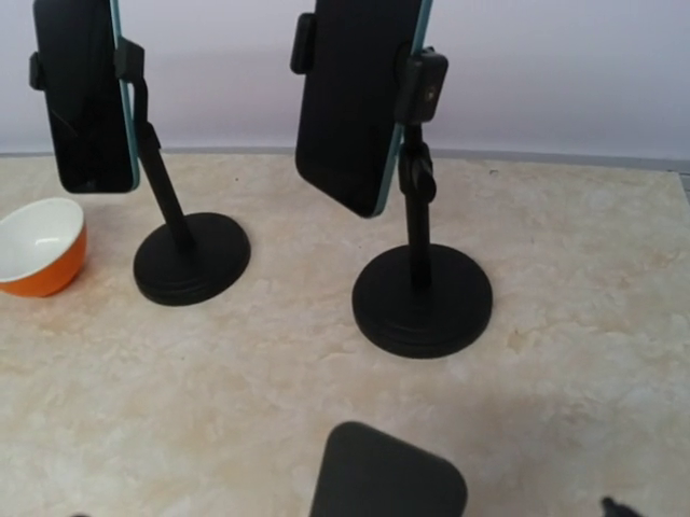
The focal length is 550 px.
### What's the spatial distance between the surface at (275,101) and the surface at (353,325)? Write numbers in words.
Thirty-one centimetres.

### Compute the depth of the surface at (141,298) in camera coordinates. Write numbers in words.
Forty-nine centimetres.

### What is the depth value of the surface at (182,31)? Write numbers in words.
Fifty-eight centimetres.

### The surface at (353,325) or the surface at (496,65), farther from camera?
The surface at (496,65).

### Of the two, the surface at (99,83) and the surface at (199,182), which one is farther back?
The surface at (199,182).

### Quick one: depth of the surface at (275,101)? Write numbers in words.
Sixty-two centimetres.

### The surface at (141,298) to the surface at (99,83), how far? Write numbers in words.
Twenty-one centimetres.

